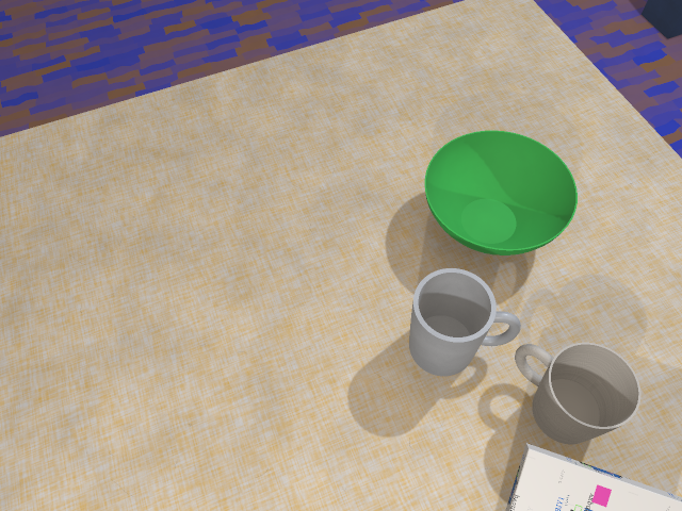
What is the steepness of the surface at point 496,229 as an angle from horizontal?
0°
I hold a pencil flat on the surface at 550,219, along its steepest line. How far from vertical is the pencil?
38°
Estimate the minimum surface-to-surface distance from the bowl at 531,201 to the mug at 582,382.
9.3 cm
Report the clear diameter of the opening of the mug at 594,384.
6.9 cm
